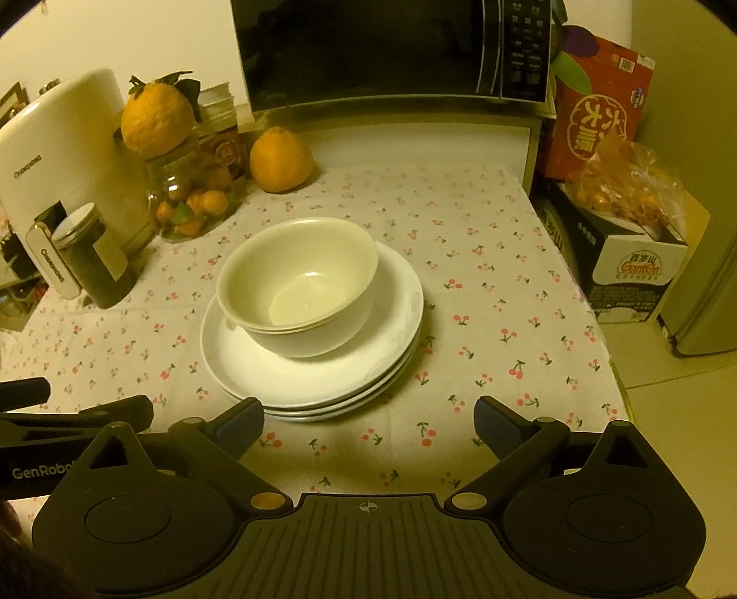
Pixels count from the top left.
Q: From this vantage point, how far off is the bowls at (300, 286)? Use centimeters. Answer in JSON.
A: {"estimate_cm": 27.9}
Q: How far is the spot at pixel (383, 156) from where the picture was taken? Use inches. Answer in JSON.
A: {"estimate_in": 20.8}
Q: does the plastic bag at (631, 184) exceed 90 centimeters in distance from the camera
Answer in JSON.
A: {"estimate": false}
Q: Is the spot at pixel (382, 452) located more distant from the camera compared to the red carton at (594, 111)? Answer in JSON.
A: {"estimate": false}
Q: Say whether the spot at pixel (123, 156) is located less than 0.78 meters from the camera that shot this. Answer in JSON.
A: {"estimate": true}
